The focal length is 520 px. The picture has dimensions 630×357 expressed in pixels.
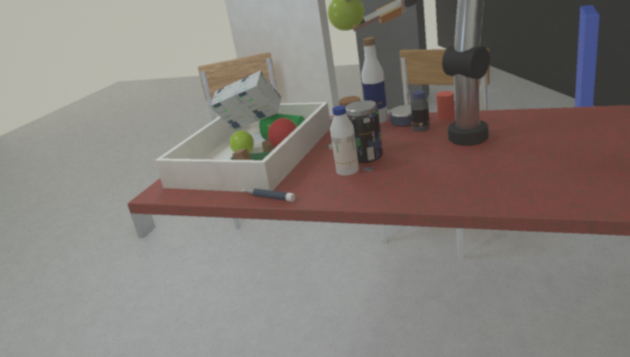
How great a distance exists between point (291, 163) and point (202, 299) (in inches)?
53.07

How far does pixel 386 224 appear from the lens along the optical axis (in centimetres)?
102.6

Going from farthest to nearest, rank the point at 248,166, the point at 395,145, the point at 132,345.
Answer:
the point at 132,345 → the point at 395,145 → the point at 248,166

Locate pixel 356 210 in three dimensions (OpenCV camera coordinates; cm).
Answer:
(8.3, 6.3, 103.9)

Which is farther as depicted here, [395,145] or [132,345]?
[132,345]

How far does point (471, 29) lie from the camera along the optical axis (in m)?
1.144

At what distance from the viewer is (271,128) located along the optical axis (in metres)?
1.301

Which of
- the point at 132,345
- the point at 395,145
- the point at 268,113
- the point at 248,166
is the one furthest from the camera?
the point at 132,345

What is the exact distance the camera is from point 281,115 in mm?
1426

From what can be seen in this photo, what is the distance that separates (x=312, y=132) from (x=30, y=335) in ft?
5.909

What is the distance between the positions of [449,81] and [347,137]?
1.443 metres

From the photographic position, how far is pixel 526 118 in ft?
4.363

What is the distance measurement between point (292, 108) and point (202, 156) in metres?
0.293

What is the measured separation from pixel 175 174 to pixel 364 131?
0.465 metres

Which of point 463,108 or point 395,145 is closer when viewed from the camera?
point 463,108

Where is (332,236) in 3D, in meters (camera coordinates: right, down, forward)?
(0.088, 0.301, 2.702)

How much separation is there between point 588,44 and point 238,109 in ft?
6.100

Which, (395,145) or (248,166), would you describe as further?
(395,145)

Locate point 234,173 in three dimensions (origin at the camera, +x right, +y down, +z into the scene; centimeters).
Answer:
(-18.4, -1.1, 118.4)

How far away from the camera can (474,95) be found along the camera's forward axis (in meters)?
1.200

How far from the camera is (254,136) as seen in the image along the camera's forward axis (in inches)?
59.57

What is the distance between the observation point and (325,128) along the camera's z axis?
1458mm

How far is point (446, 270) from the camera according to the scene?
2308 mm
